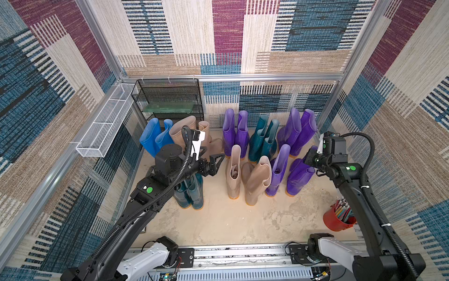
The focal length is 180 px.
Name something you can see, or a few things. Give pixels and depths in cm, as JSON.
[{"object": "blue rain boot standing", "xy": [151, 132], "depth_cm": 84.2}, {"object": "teal boot at back", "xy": [256, 140], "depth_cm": 86.5}, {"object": "white wire mesh basket", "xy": [96, 141], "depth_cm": 72.0}]
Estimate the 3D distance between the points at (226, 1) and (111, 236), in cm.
87.3
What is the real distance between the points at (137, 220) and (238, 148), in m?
0.482
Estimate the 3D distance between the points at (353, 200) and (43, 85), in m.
0.974
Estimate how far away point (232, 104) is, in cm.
112.4
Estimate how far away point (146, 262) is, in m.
0.540
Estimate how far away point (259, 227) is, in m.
0.840
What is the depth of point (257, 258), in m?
0.756
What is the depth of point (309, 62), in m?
0.919
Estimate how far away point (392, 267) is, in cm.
36.7
